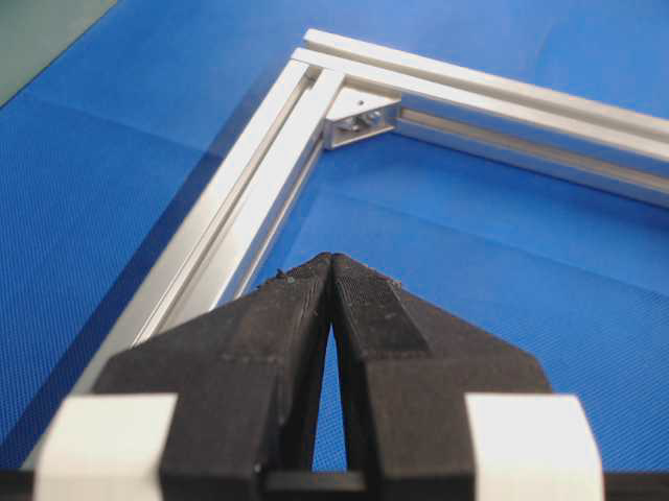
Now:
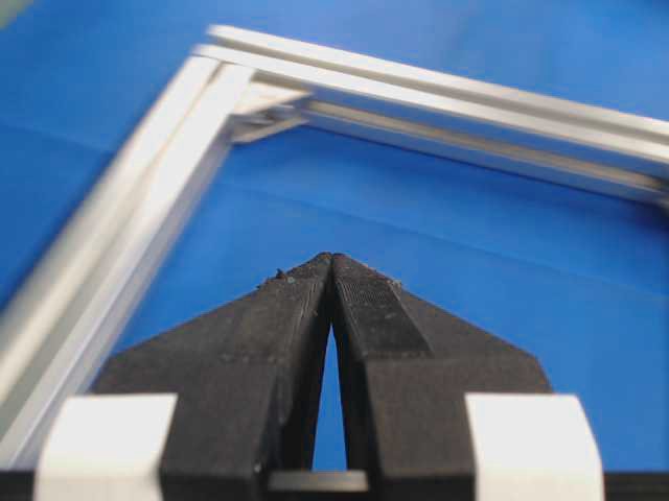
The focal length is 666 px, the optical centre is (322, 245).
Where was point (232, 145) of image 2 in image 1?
[325, 150]
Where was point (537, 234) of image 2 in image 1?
[620, 251]
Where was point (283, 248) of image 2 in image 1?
[371, 253]
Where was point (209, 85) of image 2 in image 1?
[305, 89]
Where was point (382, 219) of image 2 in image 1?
[466, 229]
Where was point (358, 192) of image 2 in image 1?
[443, 201]
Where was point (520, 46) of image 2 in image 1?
[603, 59]
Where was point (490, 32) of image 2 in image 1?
[574, 44]
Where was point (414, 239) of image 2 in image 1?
[498, 250]
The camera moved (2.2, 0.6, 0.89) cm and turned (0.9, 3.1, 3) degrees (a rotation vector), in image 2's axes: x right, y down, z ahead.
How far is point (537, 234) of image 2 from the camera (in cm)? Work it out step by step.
In image 1: (620, 251)
Lens distortion: small
Corrected for the turn = (620, 251) rotated by (-0.9, -3.1, -3) degrees = (578, 247)
Parallax in x = 578 − 537 = 41 px
Pixels from centre = 578 − 322 = 256 px
Depth = (focal length × move right − pixels from centre × move ahead) ÷ parallax = (666 × 2.2 − 256 × 0.89) ÷ 41 = (1465.2 − 227.84) ÷ 41 = 1237.36 ÷ 41 = 30.2 cm
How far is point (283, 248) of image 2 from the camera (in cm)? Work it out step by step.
In image 1: (371, 253)
Lens distortion: small
Corrected for the turn = (371, 253) rotated by (-0.9, -3.1, -3) degrees = (336, 262)
Parallax in x = 336 − 283 = 53 px
Pixels from centre = 336 − 322 = 14 px
Depth = (focal length × move right − pixels from centre × move ahead) ÷ parallax = (666 × 2.2 − 14 × 0.89) ÷ 53 = (1465.2 − 12.46) ÷ 53 = 1452.74 ÷ 53 = 27.4 cm
